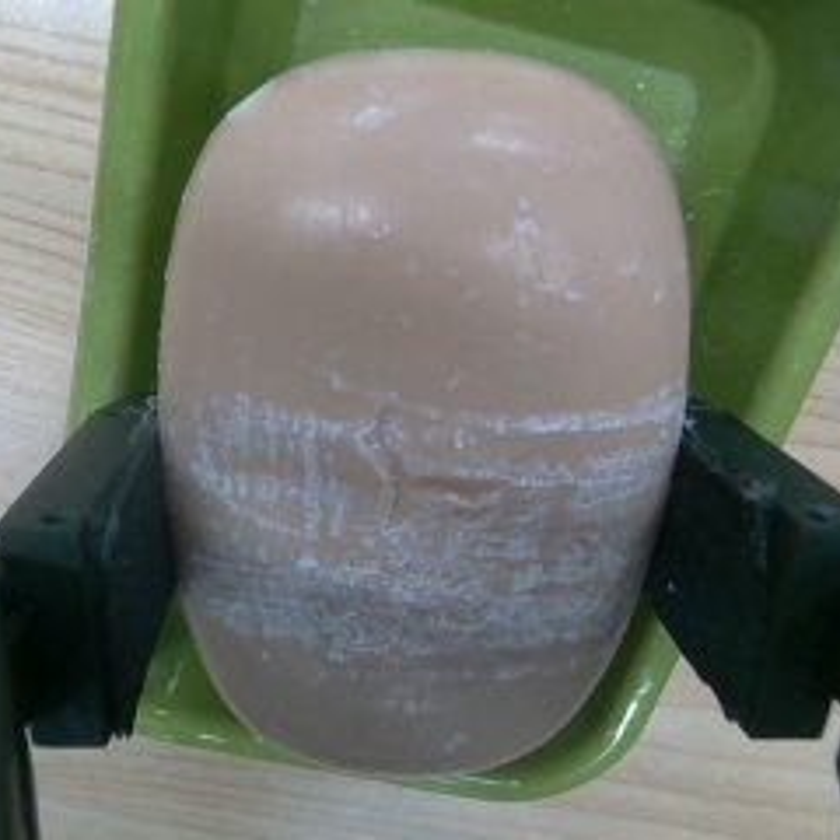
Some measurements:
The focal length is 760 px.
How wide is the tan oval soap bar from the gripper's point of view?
54 mm
